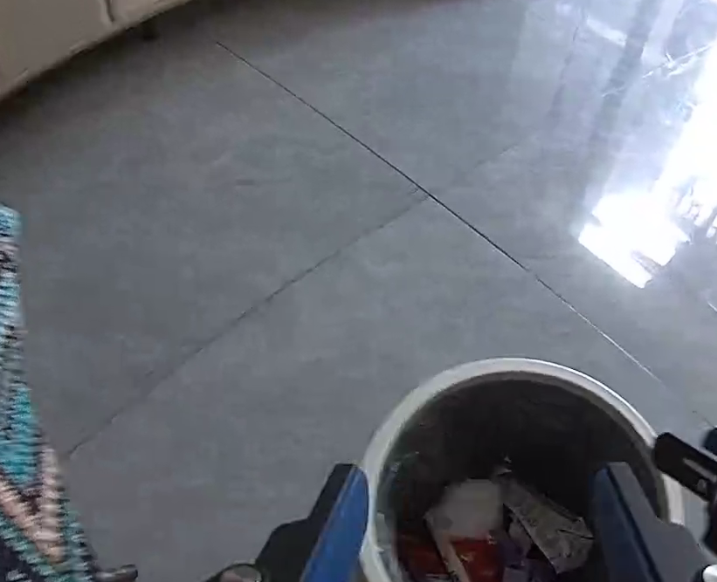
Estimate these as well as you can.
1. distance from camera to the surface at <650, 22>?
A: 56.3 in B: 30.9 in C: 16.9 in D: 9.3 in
A
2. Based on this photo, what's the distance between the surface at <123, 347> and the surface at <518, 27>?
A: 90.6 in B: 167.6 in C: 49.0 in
C
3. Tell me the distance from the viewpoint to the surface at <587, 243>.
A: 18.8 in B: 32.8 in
B
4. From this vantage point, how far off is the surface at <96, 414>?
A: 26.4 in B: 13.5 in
A
